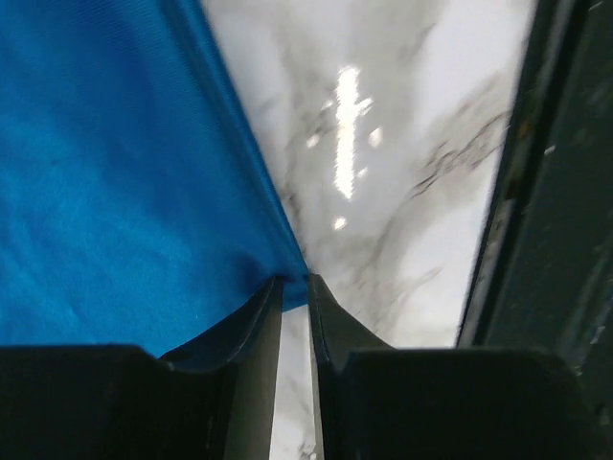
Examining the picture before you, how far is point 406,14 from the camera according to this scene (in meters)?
0.115

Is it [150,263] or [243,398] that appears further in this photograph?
[150,263]

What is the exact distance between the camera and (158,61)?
0.356 feet

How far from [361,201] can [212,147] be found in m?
0.058

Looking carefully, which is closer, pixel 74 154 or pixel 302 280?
pixel 74 154

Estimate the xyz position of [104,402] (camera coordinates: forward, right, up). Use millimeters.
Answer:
(31, -17, -14)

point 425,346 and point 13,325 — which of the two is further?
point 425,346

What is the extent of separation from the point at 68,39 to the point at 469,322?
7.57 inches

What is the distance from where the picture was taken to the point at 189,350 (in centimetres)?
7.3

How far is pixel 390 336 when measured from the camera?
0.179 meters

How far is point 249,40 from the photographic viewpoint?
0.367 feet

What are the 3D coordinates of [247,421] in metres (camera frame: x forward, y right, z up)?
(0.080, -0.013, -0.040)

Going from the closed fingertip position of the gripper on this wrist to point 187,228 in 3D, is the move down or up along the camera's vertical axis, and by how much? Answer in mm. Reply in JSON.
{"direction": "up", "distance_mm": 21}

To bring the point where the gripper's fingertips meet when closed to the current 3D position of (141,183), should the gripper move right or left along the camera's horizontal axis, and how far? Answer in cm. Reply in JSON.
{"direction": "left", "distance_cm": 4.9}

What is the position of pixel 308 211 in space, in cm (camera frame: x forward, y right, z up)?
(14.1, 0.0, 0.9)

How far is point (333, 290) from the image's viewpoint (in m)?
0.161

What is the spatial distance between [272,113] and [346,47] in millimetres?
31

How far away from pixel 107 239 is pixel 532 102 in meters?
0.160

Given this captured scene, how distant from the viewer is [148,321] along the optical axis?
150 mm

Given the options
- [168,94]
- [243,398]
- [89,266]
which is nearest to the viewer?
[243,398]

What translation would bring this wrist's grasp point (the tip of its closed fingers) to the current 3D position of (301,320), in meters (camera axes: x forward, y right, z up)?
(0.016, 0.003, -0.019)

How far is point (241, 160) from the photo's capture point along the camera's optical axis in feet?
0.411

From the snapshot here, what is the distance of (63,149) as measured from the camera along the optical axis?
0.383 ft

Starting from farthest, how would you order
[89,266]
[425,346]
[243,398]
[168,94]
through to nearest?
[425,346]
[89,266]
[168,94]
[243,398]

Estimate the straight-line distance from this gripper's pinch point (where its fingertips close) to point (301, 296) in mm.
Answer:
11

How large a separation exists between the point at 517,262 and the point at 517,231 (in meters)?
0.016

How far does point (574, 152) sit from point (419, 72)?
7.5 cm
